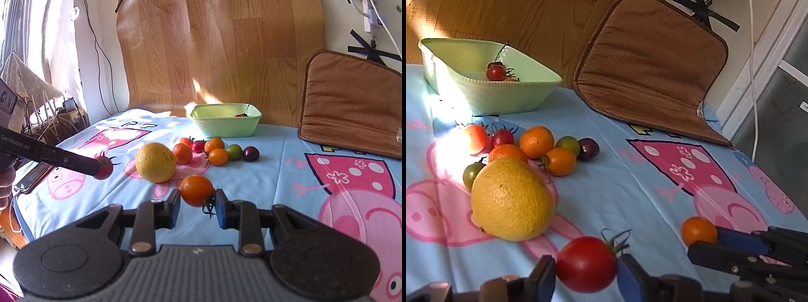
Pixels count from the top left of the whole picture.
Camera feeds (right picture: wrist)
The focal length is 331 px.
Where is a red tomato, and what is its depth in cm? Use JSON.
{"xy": [586, 264], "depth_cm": 14.5}
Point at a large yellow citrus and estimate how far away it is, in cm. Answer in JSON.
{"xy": [513, 200], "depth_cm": 22.4}
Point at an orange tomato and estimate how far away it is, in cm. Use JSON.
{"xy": [699, 231], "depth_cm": 23.8}
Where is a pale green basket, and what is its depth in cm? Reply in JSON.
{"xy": [513, 99], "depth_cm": 40.0}
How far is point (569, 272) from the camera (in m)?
0.146
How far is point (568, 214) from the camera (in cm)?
31.1
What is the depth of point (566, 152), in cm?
34.9
